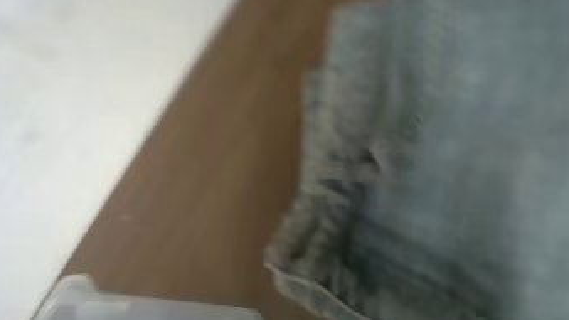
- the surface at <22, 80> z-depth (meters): 0.488
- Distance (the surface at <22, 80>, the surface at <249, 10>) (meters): 0.195
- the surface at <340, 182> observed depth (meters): 0.328
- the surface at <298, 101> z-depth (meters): 0.419
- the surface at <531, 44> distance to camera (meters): 0.257
